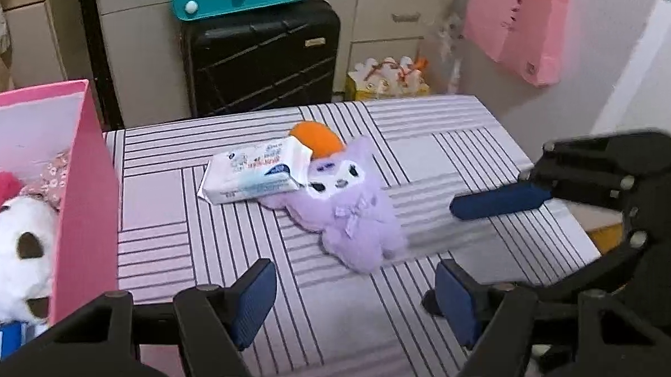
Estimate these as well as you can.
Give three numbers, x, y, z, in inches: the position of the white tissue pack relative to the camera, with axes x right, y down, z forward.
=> -2.2, -0.1, 12.1
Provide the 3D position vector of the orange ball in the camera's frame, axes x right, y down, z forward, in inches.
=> -1.1, -1.1, 13.9
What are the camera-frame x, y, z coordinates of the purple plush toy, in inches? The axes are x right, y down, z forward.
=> -0.2, 0.9, 12.2
